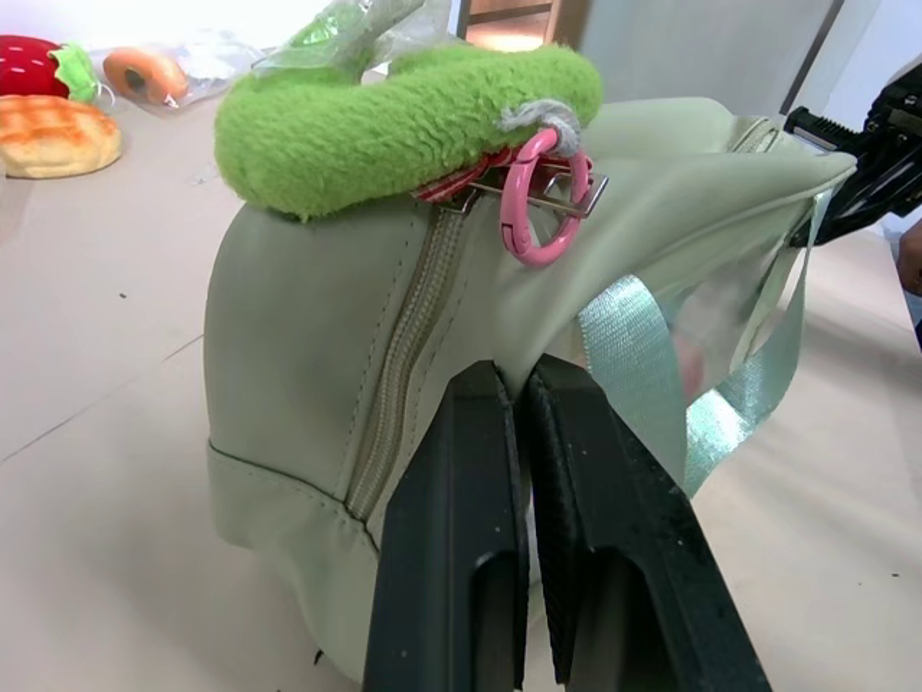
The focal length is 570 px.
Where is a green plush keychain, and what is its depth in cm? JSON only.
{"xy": [392, 121], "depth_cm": 10.0}
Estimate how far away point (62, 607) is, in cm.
18.8
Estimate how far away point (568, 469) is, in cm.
6.6
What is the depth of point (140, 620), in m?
0.189
